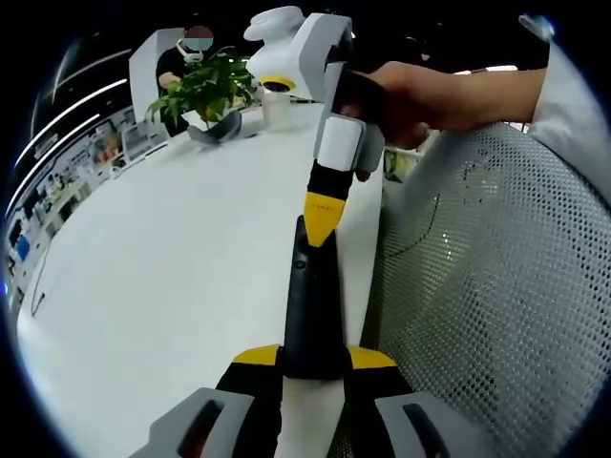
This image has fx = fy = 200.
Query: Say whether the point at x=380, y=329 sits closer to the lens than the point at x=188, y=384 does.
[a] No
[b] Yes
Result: [a]
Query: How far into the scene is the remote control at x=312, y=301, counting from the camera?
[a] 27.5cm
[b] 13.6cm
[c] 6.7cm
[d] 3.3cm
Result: [b]
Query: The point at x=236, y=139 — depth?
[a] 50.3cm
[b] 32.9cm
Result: [a]
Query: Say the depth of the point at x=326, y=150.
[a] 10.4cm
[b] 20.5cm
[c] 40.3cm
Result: [a]
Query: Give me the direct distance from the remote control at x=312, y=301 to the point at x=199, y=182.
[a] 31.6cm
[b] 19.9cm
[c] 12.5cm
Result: [a]
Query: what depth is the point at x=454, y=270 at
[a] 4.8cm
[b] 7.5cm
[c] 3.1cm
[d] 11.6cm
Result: [d]
